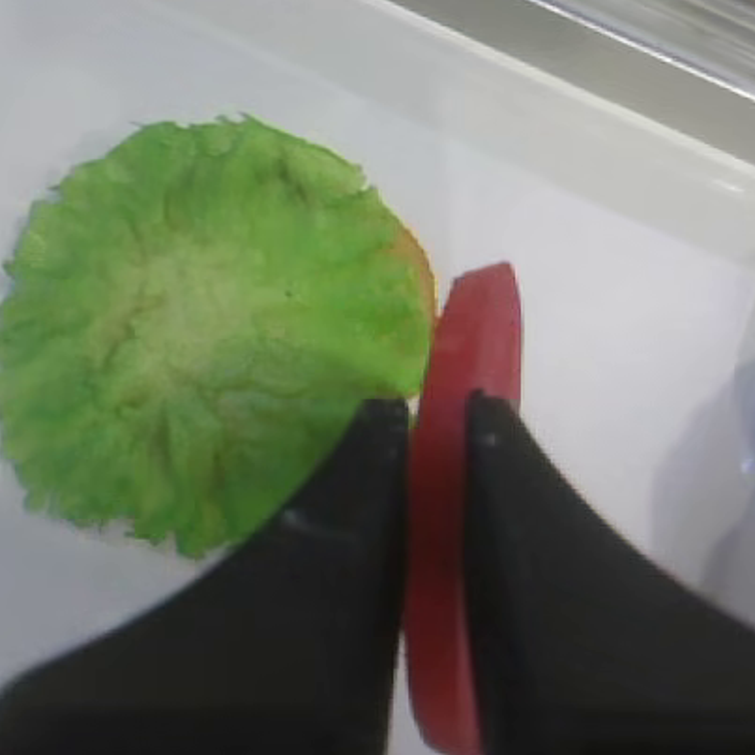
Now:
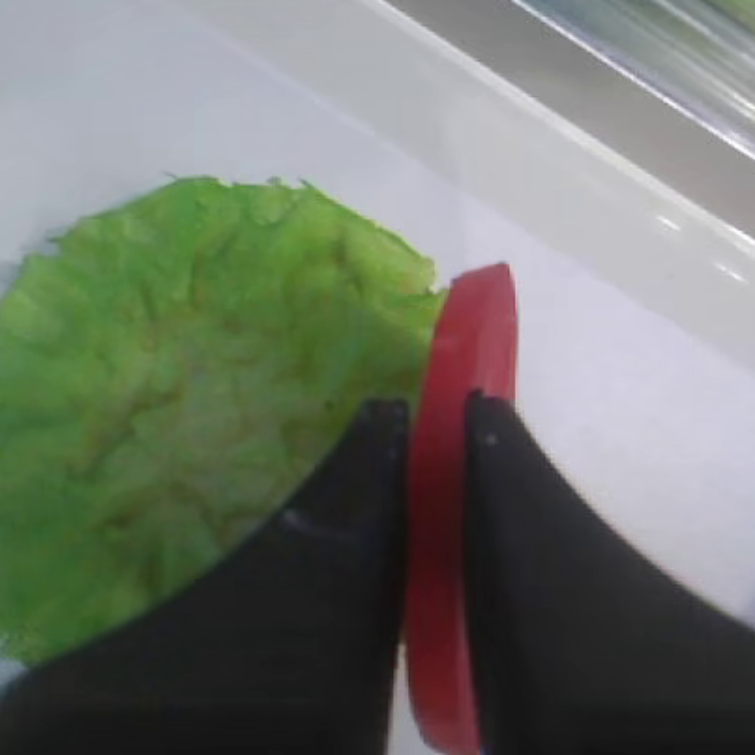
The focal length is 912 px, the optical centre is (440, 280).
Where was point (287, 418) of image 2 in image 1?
[256, 308]
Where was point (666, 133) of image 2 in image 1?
[559, 38]
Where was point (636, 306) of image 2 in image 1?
[557, 192]
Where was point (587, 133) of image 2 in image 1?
[497, 51]
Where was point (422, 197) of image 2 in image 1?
[359, 123]
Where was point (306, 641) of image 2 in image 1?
on the gripper
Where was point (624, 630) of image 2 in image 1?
on the gripper
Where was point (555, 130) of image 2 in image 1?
[469, 51]
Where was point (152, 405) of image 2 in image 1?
[146, 309]
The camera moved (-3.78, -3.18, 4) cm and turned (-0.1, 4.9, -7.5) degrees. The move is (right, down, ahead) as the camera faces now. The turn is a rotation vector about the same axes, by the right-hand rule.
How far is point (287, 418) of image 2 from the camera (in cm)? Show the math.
Same point in image 1: (256, 308)
Lens distortion: small
Corrected for the turn = (256, 308) rotated by (0.1, -4.9, 7.5) degrees = (171, 277)
Disparity in y = 277 − 418 = -141 px
Pixels from centre = 277 − 280 = -3 px
Depth = (focal length × move down − pixels from centre × move ahead) / disparity = (912 × (-3.18) − (-3) × 4) / (-141) = (-2900.16 − (-12)) / (-141) = -2888.16 / (-141) = 20.5 cm
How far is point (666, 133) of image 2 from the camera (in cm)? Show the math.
Same point in image 1: (559, 38)
Lens distortion: small
Corrected for the turn = (559, 38) rotated by (0.1, -4.9, 7.5) degrees = (511, 51)
Disparity in x = 511 − 666 = -155 px
Pixels from centre = 511 − 440 = 71 px
Depth = (focal length × move right − pixels from centre × move ahead) / disparity = (912 × (-3.78) − 71 × 4) / (-155) = (-3447.36 − 284) / (-155) = -3731.36 / (-155) = 24.1 cm
